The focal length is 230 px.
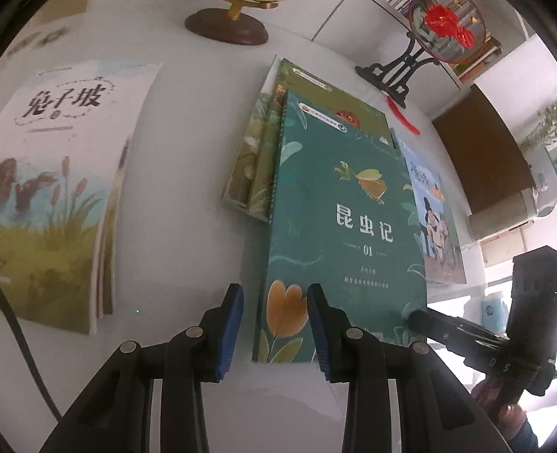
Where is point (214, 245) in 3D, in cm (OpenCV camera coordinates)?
(-4.1, 1.2, 14.0)

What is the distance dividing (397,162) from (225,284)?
9.10 inches

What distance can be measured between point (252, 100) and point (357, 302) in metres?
0.207

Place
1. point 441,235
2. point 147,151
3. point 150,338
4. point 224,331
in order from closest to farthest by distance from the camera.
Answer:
point 224,331 → point 150,338 → point 147,151 → point 441,235

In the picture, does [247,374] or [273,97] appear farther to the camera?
[273,97]

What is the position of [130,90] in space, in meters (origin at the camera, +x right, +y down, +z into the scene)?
(-0.119, -0.111, 0.128)

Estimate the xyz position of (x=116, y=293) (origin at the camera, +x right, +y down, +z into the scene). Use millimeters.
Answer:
(-94, 38, 102)

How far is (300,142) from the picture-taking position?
17.0 cm

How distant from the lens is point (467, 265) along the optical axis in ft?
1.095

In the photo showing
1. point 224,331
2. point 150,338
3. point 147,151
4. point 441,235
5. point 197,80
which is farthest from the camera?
point 441,235

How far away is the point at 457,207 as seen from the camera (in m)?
0.396

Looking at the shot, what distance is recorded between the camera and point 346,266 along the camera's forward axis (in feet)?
0.494

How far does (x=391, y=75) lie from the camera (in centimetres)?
38.3

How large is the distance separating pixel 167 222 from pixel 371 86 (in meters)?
0.479

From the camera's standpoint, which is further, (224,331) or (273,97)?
(273,97)

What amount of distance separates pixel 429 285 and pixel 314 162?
210 mm

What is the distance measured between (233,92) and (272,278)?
0.184 m

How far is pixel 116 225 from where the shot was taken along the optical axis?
0.113 metres

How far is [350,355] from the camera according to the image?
0.228ft

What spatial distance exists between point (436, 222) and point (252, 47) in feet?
1.191

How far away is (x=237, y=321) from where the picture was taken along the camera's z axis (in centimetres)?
9.6

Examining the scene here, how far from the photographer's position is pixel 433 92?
481 mm

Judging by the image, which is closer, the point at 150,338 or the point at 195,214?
the point at 150,338
